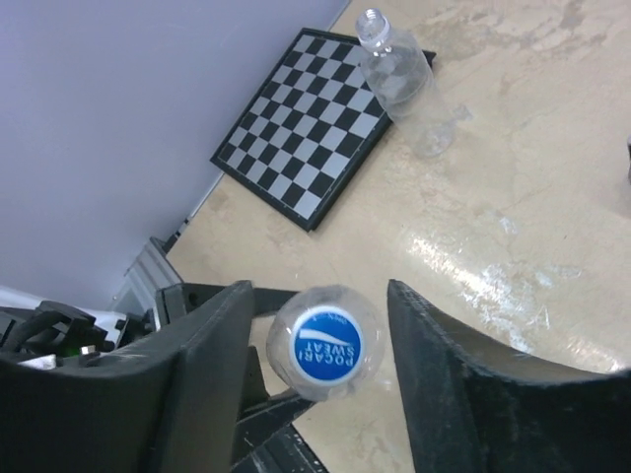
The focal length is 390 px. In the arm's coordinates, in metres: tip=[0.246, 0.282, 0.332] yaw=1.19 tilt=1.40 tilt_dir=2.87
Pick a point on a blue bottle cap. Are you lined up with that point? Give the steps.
Blue bottle cap: at (327, 339)
Where the gripper would land, going straight down: (483, 386)
Error right in the picture ≈ 0.002 m
Error up in the picture ≈ -0.019 m (as if seen from straight overhead; perspective puts the point's pixel above the landing spot)
Picture right, in the arm's axes = (cos(yaw), sin(yaw)) = (cos(1.19), sin(1.19)) = (0.372, 0.928)
Picture up, in the arm's axes = (-sin(yaw), cos(yaw)) = (-0.928, 0.372)
Move = error right · picture right + error up · picture up = 0.002 · (0.372, 0.928) + (-0.019) · (-0.928, 0.372) = (0.018, -0.005) m
New position = tip + move = (0.246, 0.282) + (0.018, -0.005) = (0.264, 0.277) m
Length of the move = √(0.018² + (-0.005)²) = 0.019 m
Lined up (within 0.02 m)? 0.019 < 0.02, so yes
